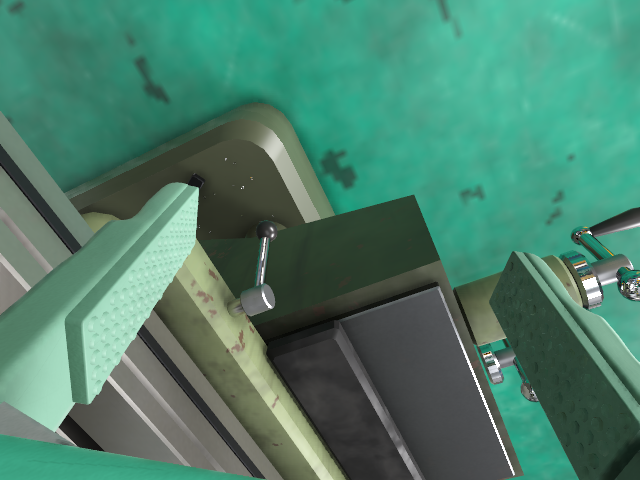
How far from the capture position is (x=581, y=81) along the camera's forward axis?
1.074 m

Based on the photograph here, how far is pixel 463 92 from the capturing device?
1099 mm

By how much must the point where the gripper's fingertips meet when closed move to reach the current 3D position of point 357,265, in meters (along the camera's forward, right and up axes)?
(0.318, 0.030, -0.025)

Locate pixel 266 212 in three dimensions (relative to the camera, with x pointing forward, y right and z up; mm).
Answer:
(1071, -133, 69)

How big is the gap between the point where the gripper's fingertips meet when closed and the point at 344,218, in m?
0.444

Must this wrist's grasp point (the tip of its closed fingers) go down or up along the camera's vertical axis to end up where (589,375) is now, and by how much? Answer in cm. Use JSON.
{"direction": "down", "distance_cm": 2.8}

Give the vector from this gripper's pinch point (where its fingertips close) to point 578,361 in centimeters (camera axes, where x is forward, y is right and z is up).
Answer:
(-4.5, 5.0, -2.6)

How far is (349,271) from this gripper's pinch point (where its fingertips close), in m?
0.317

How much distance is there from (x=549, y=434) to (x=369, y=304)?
1630 mm

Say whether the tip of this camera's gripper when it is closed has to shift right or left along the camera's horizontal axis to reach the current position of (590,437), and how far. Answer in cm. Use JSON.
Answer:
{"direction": "right", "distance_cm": 4.8}

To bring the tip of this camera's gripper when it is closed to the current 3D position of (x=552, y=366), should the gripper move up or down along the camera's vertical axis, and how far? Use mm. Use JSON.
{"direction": "down", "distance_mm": 30}

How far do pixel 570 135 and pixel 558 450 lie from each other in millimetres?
1267

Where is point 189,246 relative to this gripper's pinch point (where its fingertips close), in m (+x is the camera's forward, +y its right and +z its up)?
(-0.006, -0.053, 0.001)

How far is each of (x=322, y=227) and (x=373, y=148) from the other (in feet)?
2.107

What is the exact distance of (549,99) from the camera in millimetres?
1097

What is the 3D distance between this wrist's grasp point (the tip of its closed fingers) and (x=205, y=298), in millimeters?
246

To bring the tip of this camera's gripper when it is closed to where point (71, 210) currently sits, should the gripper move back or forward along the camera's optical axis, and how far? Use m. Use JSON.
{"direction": "forward", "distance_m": 0.165}

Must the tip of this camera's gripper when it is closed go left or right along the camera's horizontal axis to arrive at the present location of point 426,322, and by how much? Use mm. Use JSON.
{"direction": "right", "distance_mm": 95}

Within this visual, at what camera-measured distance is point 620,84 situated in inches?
42.23

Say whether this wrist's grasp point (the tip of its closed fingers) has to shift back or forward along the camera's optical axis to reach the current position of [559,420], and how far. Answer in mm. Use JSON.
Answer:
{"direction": "back", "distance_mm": 43}
